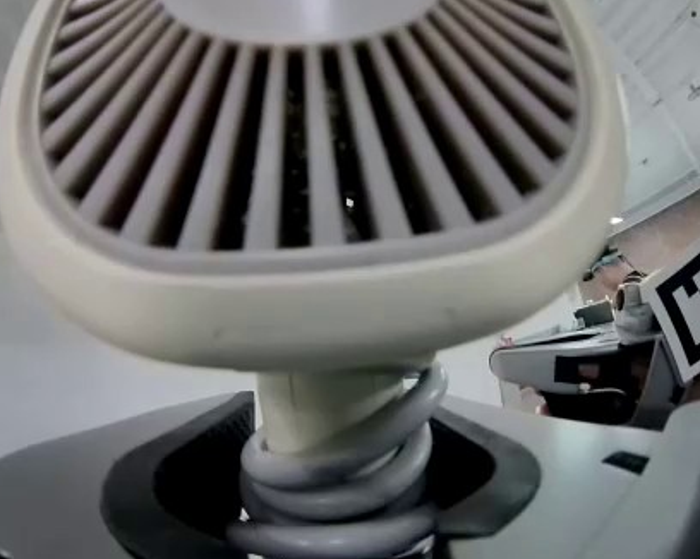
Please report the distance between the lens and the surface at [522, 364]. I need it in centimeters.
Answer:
18.0 cm
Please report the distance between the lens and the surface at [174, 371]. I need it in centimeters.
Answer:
89.4 cm
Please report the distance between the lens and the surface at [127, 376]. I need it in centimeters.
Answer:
82.7 cm
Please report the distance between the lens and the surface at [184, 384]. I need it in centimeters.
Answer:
89.0 cm
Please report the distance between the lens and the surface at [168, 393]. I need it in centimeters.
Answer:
86.2 cm
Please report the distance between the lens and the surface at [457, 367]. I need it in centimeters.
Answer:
122.6 cm
